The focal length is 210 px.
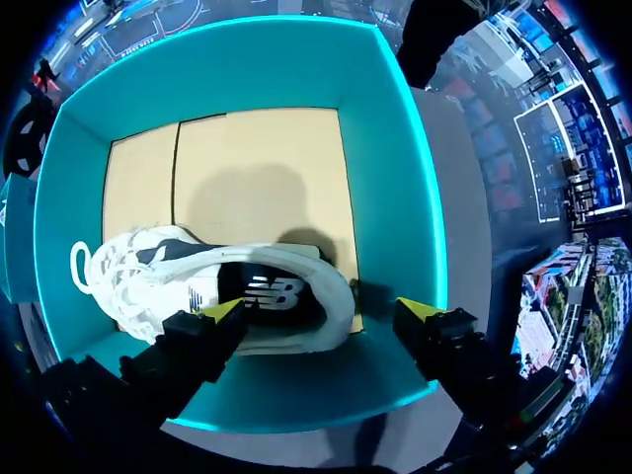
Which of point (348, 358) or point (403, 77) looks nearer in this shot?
point (403, 77)

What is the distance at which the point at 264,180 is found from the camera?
223 millimetres

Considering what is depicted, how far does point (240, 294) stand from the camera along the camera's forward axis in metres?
0.163

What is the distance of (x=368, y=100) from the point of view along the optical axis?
159 mm

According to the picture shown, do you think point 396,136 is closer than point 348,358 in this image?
Yes

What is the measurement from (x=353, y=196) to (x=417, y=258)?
0.404 feet

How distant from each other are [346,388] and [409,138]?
18.0 centimetres

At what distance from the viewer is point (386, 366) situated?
0.140 m

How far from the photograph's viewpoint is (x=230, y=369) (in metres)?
0.146

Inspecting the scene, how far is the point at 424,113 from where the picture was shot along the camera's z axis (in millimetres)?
288

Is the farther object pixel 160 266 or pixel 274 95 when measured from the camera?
pixel 274 95

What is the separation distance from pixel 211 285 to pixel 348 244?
15.8 centimetres

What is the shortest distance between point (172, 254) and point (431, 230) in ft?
0.585

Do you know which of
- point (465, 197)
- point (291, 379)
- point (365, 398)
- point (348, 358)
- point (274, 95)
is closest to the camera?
point (365, 398)

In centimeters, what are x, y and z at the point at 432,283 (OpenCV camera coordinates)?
(6.6, 3.3, 10.9)

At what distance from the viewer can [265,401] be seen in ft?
0.350

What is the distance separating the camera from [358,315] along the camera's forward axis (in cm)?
22.9

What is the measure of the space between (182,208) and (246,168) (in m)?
0.090

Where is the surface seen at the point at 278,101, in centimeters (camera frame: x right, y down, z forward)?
(-5.0, -15.2, 21.6)

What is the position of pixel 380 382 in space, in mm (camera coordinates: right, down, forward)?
(45, 116, 120)

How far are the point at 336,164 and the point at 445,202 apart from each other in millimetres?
180

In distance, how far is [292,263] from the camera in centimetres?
13.1

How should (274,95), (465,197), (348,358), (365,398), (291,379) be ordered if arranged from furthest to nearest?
(465,197) → (274,95) → (348,358) → (291,379) → (365,398)
